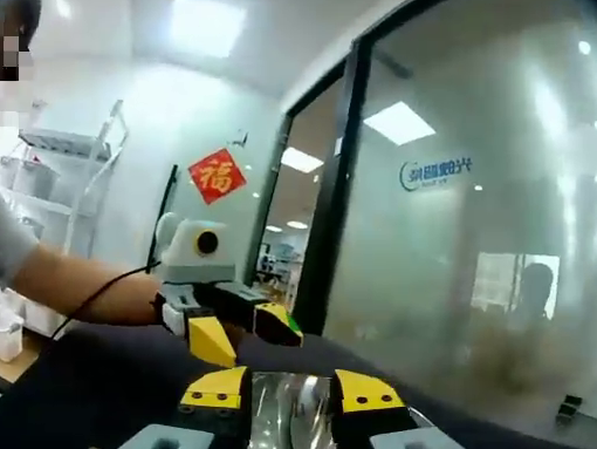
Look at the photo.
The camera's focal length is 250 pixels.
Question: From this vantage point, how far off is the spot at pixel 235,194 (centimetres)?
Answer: It's about 184.4 cm away.

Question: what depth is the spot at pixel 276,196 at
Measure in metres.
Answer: Estimated at 1.955 m.

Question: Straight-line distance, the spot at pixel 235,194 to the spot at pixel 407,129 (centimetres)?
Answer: I get 141.1 cm.

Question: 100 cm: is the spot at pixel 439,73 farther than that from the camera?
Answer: no

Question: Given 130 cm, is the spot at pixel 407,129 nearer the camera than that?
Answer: yes

